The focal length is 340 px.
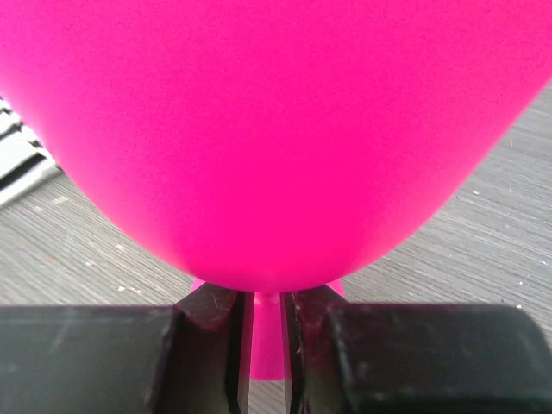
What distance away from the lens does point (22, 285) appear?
22.6 cm

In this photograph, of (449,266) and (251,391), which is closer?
(251,391)

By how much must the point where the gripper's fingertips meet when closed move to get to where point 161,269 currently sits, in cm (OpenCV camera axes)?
(-7.2, 2.2, 8.0)

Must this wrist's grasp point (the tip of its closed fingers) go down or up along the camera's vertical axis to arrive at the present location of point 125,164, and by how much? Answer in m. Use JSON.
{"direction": "up", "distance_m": 0.026}

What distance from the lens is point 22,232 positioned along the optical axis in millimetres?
253

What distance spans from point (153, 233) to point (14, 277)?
0.224 metres

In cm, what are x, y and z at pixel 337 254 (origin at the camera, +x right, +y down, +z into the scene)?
(1.5, 1.0, 7.6)

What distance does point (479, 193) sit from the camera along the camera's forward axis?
257mm

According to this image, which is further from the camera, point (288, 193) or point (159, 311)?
point (288, 193)

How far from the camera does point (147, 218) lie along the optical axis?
0.067 m

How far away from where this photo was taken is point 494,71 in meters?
0.050

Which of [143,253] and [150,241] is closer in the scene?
[150,241]

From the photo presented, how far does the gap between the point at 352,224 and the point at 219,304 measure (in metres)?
0.037

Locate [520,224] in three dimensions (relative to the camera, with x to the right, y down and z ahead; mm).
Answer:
(177, 10, 238)

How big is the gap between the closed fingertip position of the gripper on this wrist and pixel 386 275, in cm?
10.6

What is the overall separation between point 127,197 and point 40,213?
0.253 m

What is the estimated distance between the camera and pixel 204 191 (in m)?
0.062

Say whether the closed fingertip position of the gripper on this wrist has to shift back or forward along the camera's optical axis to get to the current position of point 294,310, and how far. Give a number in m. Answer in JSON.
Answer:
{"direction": "back", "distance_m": 0.071}

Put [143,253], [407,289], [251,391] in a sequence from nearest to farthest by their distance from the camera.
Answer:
[251,391] < [407,289] < [143,253]

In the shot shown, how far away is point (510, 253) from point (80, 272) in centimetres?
29.1

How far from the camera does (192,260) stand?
7.6cm

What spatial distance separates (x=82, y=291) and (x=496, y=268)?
27.2 cm

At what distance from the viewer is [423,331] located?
0.106ft

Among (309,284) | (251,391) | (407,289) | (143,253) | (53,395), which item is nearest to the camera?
(53,395)

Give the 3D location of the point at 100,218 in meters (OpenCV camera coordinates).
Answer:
(-0.131, 0.006, 0.258)

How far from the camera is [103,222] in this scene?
0.837 feet

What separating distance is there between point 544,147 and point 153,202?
0.338 m
